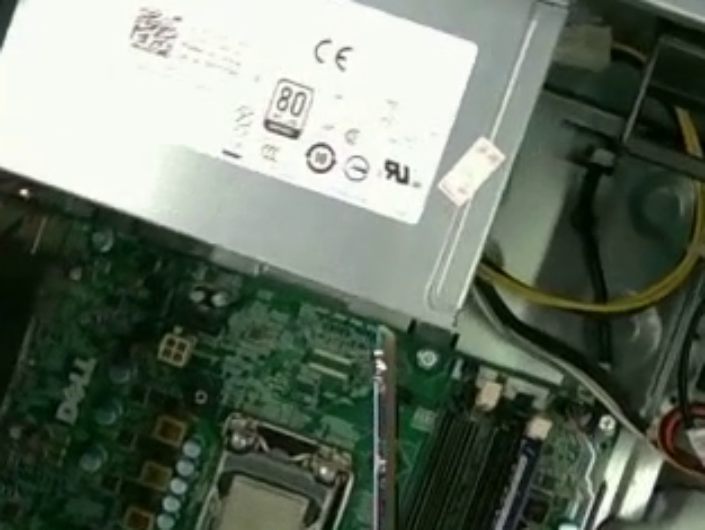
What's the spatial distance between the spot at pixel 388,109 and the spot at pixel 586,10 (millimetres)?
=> Around 56 mm.
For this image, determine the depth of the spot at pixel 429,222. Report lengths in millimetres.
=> Around 199 mm.
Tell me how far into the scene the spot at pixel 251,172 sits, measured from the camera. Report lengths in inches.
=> Around 7.8 in.
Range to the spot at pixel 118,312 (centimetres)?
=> Around 33.9 cm.
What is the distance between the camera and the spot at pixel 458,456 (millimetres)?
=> Around 333 mm.
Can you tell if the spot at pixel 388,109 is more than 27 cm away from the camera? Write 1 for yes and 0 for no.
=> 0
